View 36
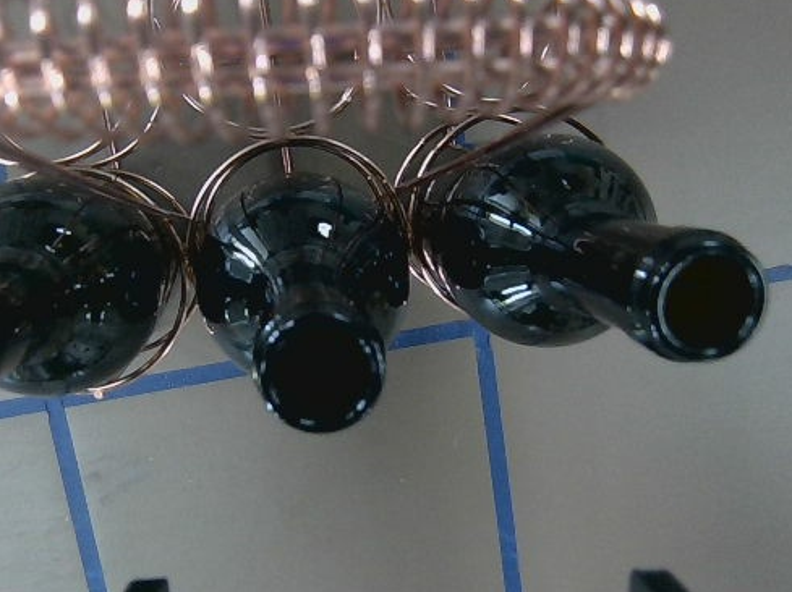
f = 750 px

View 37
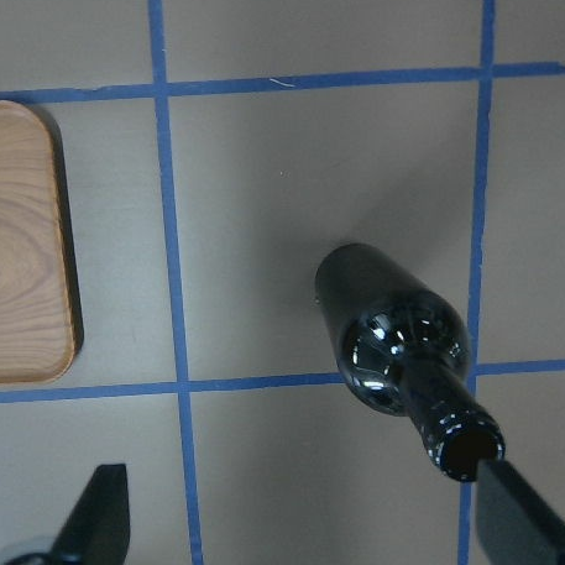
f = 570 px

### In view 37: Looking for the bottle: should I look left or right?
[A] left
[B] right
[B] right

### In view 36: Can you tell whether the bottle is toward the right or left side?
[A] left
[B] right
[A] left

